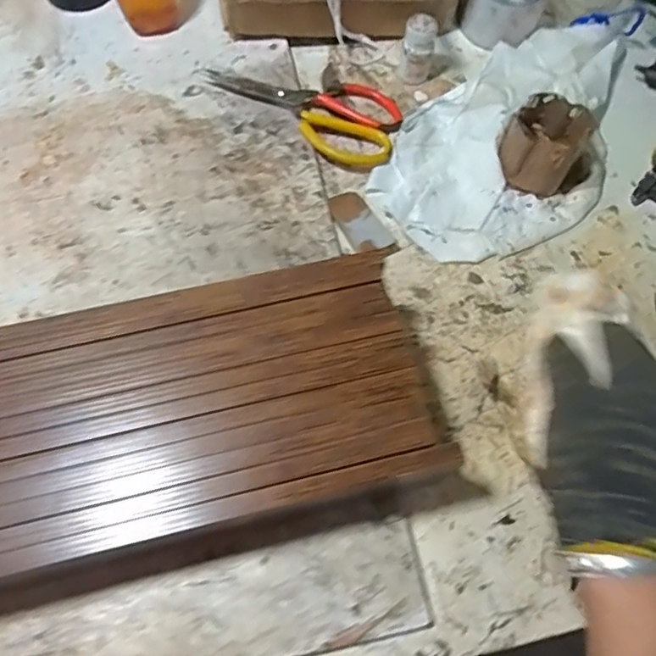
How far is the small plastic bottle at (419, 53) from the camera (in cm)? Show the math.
Edge pixels: (424, 13), (411, 84)
Physical span across the view ≈ 7.4 cm
Apparent span = sqrt((424 - 411)^2 + (84 - 13)^2) = 72 px
Focal length ≈ 560 px
Distance from the camera = focal length * physical span / apparent span = 560 * 7.4 / 72 = 57.6 cm
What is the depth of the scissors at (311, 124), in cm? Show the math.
Edge pixels: (202, 73), (390, 140)
Physical span across the view ≈ 19.8 cm
Apparent span = sqrt((390 - 202)^2 + (140 - 73)^2) = 200 px
Distance from the camera = focal length * physical span / apparent span = 560 * 19.8 / 200 = 55.4 cm
